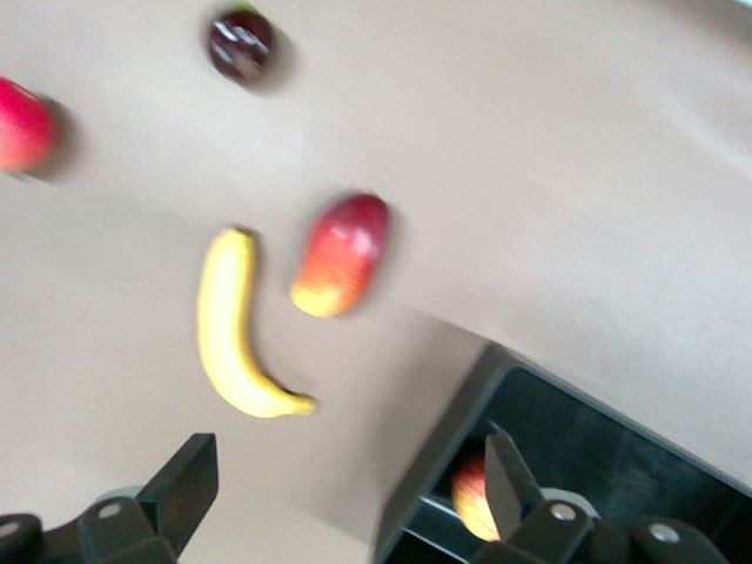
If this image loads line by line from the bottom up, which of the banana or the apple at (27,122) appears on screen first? the banana
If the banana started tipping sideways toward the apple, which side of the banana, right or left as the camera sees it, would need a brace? left
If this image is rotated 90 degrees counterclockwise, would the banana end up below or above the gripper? below
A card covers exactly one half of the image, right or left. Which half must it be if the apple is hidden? left
